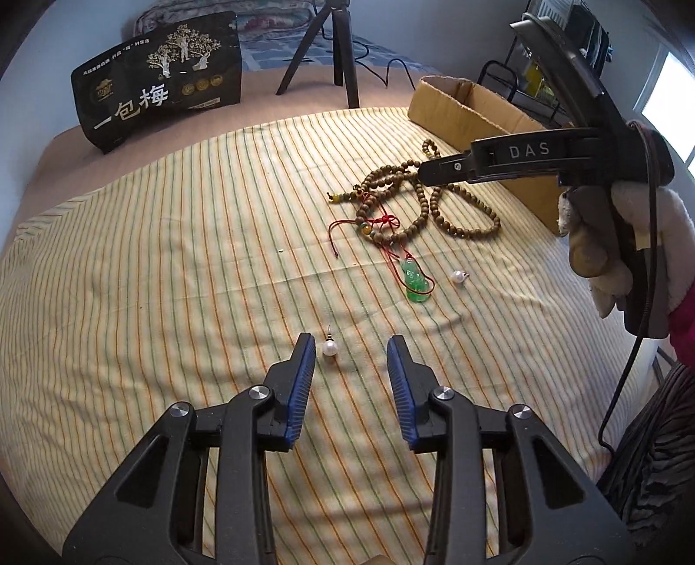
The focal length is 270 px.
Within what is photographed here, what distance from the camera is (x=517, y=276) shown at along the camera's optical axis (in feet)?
0.639

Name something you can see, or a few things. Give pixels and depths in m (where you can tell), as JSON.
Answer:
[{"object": "black snack bag", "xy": [161, 100], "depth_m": 0.216}, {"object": "white pearl earring", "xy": [330, 348], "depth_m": 0.142}, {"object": "striped cloth", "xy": [174, 261], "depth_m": 0.156}, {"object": "tripod", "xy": [339, 48]}]

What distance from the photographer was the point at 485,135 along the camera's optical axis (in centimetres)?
23.9

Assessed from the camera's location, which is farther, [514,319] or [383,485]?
[514,319]

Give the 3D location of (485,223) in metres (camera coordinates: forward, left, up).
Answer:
(0.221, -0.126, 0.048)

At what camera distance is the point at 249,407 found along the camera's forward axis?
0.220ft

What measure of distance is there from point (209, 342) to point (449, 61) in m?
2.316

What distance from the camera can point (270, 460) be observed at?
0.109m

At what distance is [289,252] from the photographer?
6.83 inches

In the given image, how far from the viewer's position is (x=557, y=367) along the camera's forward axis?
0.506ft

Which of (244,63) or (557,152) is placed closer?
(557,152)

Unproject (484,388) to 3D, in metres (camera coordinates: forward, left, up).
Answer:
(0.143, -0.086, -0.071)

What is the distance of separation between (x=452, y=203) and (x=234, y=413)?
0.233m

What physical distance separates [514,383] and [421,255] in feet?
0.375

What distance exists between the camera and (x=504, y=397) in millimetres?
140

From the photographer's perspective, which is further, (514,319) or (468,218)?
(468,218)

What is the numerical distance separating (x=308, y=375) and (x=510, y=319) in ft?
0.507

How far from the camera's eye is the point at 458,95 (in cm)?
34.1
